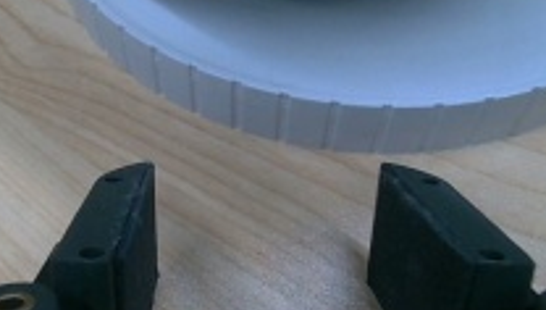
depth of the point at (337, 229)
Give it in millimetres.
approx. 115 mm

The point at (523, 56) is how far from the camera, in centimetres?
approx. 12.4 cm

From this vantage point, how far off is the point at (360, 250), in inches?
approx. 4.4 in

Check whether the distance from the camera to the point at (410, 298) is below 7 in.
yes

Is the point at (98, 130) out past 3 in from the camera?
yes

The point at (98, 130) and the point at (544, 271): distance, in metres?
approx. 0.096 m

